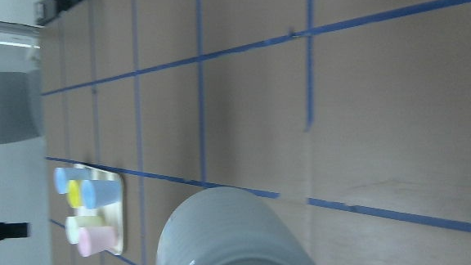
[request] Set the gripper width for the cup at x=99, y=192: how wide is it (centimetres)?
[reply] 6.4
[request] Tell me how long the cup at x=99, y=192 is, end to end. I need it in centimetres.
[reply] 9.8
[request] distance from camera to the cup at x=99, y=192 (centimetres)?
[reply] 95.9
